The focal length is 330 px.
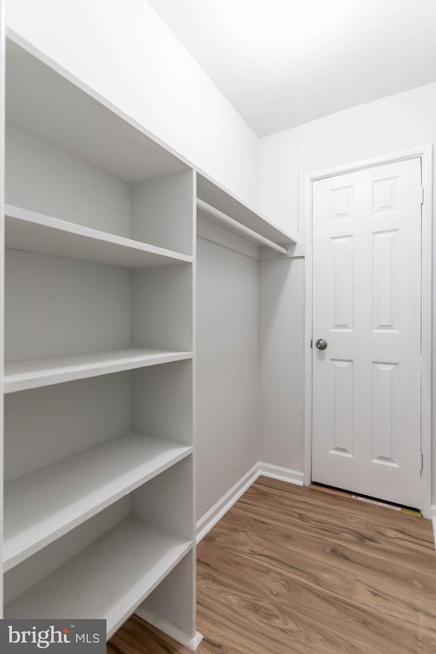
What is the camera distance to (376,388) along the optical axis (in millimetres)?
2088

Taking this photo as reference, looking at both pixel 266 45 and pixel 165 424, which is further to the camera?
pixel 266 45

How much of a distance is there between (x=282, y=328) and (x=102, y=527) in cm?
162

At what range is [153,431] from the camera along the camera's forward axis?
1.29 meters

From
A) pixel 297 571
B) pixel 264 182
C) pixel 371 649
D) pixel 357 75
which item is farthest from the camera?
pixel 264 182

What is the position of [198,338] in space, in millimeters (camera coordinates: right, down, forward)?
(-101, 62, 1732)

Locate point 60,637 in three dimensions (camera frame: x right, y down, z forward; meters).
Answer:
(-0.38, 0.76, 0.82)

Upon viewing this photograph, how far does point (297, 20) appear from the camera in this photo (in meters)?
1.52

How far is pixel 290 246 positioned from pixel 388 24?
1173 mm

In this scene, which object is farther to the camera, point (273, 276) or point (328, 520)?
point (273, 276)

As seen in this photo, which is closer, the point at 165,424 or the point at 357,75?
the point at 165,424

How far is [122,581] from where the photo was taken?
1.01 m

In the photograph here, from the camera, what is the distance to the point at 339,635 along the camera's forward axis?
1.21 meters

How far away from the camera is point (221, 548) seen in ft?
5.44

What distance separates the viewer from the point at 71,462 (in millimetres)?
1066

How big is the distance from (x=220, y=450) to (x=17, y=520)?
1.31m

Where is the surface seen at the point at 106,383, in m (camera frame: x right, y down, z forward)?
(-0.41, 0.21, 1.24)

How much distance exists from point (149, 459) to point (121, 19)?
63.9 inches

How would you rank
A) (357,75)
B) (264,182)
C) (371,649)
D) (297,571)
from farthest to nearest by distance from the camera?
(264,182) > (357,75) > (297,571) > (371,649)

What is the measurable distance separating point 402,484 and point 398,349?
816mm

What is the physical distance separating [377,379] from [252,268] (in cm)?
108

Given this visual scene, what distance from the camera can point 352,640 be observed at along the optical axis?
46.9 inches

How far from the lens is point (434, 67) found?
180cm
